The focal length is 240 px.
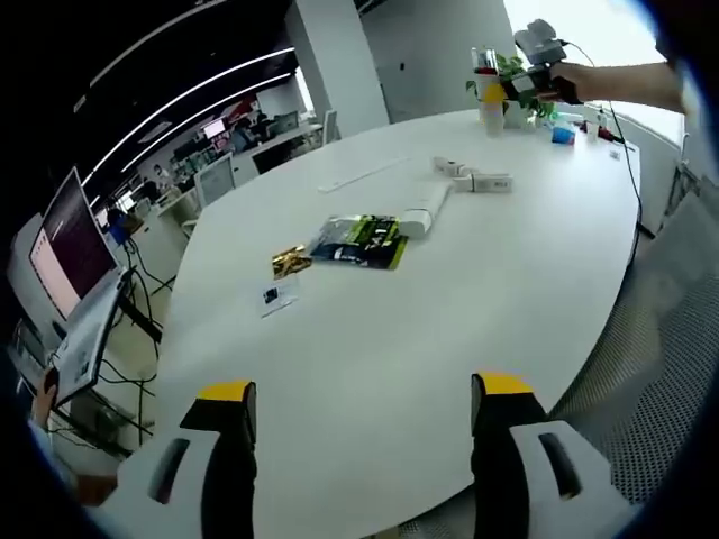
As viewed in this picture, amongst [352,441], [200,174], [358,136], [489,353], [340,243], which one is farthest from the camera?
[200,174]

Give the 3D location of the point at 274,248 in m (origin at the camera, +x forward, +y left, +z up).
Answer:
(0.420, 0.166, 0.038)

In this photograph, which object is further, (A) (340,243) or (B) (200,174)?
(B) (200,174)

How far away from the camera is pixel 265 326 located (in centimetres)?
28.4

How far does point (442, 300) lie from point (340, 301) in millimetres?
119

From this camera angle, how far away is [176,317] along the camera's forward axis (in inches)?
13.87

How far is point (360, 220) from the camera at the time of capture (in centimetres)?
40.1

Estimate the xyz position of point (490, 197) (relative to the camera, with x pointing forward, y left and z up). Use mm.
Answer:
(372, -228, 130)

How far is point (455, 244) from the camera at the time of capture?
307mm

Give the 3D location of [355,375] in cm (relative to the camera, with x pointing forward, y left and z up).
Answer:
(20.9, 0.8, -10.1)

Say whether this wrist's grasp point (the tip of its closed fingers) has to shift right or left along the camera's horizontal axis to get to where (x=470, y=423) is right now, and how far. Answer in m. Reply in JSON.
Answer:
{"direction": "right", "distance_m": 0.089}

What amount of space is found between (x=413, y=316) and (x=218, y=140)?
567.0 centimetres

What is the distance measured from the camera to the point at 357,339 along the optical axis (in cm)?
24.0

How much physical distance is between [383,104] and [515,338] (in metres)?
3.34

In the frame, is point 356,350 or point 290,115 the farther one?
point 290,115

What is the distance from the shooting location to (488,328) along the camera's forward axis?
8.14 inches

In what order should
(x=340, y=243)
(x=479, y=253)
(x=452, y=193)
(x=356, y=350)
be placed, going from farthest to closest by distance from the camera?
(x=452, y=193) > (x=340, y=243) > (x=479, y=253) > (x=356, y=350)

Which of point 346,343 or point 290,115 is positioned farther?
point 290,115

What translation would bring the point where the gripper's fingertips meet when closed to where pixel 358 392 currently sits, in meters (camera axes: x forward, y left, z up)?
(0.072, 0.002, -0.062)

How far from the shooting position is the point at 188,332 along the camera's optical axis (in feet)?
1.02

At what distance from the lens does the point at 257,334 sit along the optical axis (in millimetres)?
277

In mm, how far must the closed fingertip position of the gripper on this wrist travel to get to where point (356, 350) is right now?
110

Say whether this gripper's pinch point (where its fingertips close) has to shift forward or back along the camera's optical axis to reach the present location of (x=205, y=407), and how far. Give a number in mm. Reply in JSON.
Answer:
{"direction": "back", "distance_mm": 56}

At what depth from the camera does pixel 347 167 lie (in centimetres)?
66.2

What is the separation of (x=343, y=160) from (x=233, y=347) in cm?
67.5

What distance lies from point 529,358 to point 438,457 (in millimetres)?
119

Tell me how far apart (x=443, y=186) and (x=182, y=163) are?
5.77 metres
